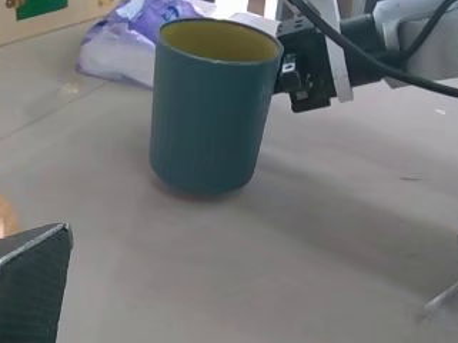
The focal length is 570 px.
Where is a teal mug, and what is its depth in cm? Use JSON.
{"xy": [214, 70], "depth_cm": 31.4}
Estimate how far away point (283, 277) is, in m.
0.32
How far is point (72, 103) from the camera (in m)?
0.46
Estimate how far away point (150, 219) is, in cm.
34.6
